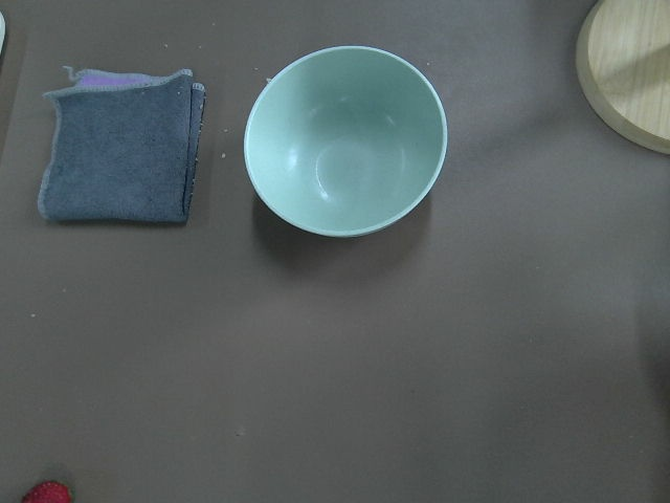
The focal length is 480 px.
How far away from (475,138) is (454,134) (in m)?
0.02

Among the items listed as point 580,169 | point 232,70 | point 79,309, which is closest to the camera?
point 580,169

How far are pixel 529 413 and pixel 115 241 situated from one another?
1.090ft

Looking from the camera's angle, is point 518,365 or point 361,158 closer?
point 518,365

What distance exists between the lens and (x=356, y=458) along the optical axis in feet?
1.08

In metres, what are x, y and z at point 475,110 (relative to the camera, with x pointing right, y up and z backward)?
(0.106, 0.106, -0.370)

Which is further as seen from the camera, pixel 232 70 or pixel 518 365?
pixel 232 70

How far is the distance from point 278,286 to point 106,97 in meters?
0.22

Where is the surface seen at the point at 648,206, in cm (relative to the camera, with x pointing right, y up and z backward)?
(21.8, 3.0, -33.7)

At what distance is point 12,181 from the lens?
16.26 inches

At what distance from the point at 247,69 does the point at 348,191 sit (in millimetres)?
142

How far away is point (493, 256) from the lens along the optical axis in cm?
34.5

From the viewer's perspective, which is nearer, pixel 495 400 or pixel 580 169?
pixel 495 400

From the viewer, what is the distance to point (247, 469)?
337 mm

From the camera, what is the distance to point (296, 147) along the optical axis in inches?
14.33

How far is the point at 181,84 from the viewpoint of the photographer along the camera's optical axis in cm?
38.9

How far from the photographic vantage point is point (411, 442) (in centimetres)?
32.6

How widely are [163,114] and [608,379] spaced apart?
0.38 m

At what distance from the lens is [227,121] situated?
397mm

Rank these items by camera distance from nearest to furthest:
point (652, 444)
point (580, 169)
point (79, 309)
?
point (652, 444)
point (580, 169)
point (79, 309)

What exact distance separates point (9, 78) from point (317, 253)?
1.088 ft

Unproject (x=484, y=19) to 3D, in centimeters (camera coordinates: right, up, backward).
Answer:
(11.8, 18.3, -38.5)

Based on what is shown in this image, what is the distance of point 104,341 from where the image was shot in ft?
1.22
